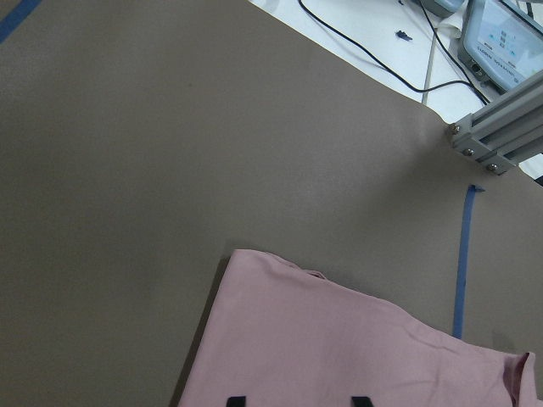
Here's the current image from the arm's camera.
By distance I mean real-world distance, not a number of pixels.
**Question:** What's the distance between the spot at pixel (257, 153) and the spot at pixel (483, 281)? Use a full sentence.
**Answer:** The actual distance between the spot at pixel (257, 153) and the spot at pixel (483, 281) is close to 23.4 cm.

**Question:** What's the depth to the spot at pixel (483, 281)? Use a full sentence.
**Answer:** The depth of the spot at pixel (483, 281) is 35.4 cm.

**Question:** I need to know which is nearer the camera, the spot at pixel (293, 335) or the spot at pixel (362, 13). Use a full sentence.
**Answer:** Of the two, the spot at pixel (293, 335) and the spot at pixel (362, 13), the one nearest the camera is the spot at pixel (293, 335).

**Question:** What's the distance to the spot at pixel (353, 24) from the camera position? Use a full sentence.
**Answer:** The picture puts the spot at pixel (353, 24) at a depth of 57.7 cm.

